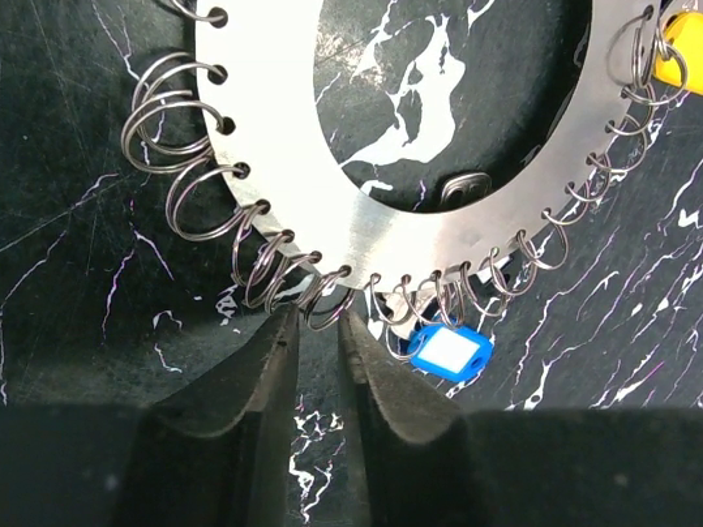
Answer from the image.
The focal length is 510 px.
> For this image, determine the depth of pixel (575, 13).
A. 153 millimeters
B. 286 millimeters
A. 153 millimeters
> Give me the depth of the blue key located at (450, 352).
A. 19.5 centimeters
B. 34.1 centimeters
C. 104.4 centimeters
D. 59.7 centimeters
A. 19.5 centimeters
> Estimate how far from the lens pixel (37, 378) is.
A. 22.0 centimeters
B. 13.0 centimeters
B. 13.0 centimeters
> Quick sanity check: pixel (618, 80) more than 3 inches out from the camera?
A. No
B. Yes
B. Yes
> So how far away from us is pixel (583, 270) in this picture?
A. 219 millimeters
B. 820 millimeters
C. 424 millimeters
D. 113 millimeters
A. 219 millimeters
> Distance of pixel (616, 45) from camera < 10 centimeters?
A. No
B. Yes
A. No
